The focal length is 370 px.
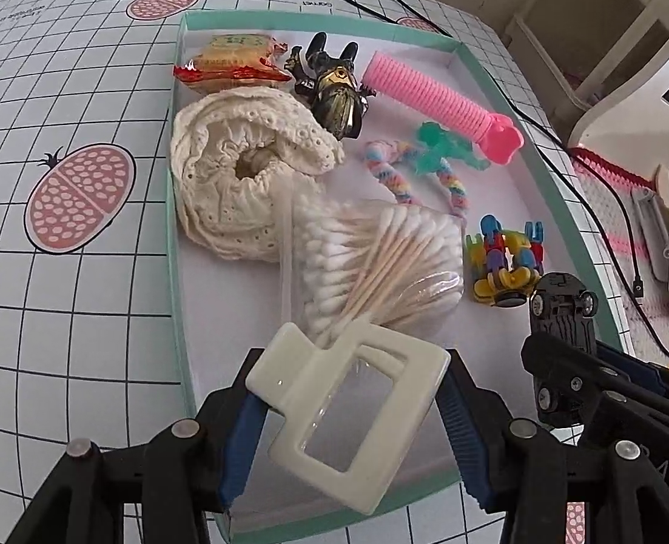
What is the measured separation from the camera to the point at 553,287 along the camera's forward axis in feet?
0.508

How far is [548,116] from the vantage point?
0.389 meters

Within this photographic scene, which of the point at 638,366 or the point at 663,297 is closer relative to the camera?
the point at 638,366

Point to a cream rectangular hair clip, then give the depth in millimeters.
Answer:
(353,410), 154 millimeters

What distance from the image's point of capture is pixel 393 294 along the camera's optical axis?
146mm

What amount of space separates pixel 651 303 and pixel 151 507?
406 millimetres

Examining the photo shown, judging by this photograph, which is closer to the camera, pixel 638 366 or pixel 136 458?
pixel 136 458

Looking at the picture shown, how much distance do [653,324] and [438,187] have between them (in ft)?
0.849

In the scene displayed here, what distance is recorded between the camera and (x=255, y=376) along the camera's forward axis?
0.320ft

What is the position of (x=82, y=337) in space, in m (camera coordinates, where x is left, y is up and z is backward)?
(0.112, -0.029, -0.136)

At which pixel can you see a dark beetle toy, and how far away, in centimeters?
(335,95), 16.7 centimeters

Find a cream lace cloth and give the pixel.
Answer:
(238, 174)

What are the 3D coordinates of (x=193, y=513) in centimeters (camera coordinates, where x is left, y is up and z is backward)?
(2.6, -4.4, -5.4)

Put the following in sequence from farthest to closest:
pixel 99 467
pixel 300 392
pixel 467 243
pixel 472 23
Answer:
pixel 472 23 > pixel 467 243 > pixel 300 392 > pixel 99 467

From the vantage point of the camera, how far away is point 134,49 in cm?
21.1

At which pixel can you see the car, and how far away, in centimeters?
(565, 313), 14.9 centimeters

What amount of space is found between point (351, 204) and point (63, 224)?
0.145 metres

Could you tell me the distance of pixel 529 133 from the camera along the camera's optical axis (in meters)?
0.289

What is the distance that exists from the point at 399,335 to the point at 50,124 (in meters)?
0.236

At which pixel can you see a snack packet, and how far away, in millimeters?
[231, 65], 152 millimeters

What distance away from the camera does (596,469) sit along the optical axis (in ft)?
0.196

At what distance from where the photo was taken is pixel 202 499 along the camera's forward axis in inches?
2.52

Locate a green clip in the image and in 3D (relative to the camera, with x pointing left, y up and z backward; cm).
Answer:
(432, 156), at (-5.7, 6.8, -20.5)
